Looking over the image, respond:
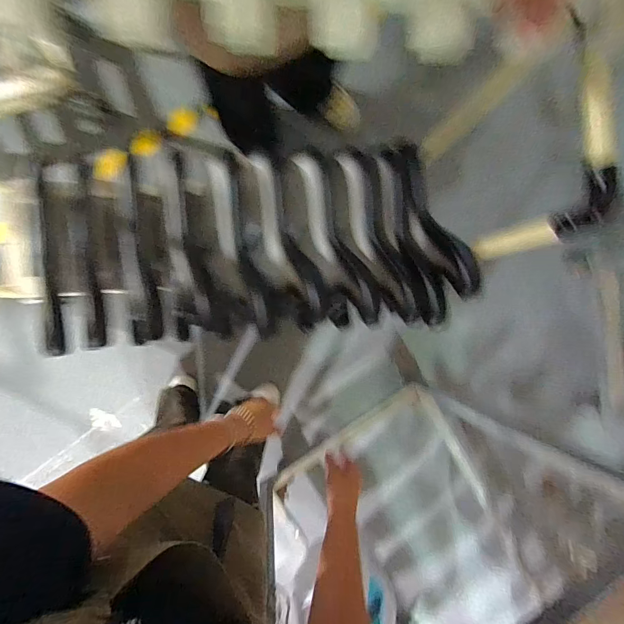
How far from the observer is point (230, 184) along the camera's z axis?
2.530 feet

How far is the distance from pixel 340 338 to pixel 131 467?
0.88m

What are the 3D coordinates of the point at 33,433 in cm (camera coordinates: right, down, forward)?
(-87.4, 38.1, 108.0)

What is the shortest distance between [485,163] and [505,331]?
625 millimetres

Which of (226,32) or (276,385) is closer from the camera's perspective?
(226,32)

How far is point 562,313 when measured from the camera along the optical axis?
1168 millimetres

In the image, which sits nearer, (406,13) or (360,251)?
(406,13)

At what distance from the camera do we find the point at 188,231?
0.75 m

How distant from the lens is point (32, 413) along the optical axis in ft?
3.53

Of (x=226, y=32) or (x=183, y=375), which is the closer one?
(x=226, y=32)

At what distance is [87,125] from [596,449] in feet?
6.16

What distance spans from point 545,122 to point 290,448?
4.245 feet

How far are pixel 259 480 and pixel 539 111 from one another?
1421 mm

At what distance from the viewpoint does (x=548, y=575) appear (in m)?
1.07

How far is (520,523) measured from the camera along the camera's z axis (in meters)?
1.14

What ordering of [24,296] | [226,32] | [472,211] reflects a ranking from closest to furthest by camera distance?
[226,32] < [24,296] < [472,211]

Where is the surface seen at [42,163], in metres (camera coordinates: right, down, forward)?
(-0.881, -0.486, 1.123)

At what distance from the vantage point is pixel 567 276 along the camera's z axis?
46.36 inches

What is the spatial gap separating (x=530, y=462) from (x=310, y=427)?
77.0 centimetres

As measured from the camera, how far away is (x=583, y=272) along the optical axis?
115.4 cm

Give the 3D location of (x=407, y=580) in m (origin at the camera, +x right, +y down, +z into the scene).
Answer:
(0.316, 0.884, 1.133)

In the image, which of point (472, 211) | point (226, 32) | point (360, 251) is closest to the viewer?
point (226, 32)

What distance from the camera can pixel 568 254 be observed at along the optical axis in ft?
3.85
